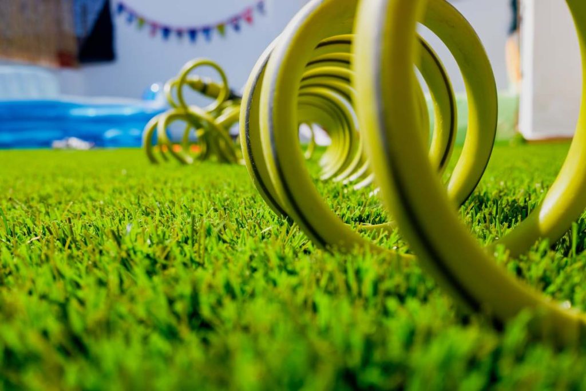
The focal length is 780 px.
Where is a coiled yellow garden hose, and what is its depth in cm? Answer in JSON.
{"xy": [196, 119], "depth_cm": 245.8}
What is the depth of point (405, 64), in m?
1.14
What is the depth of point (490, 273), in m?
1.15
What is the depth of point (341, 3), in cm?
128.0
